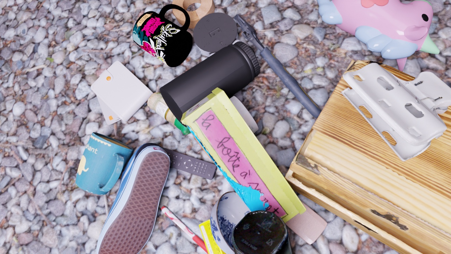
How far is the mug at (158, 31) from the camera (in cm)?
68.7
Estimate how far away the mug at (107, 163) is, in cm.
62.3
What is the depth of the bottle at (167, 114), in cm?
66.0
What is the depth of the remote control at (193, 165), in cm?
63.9
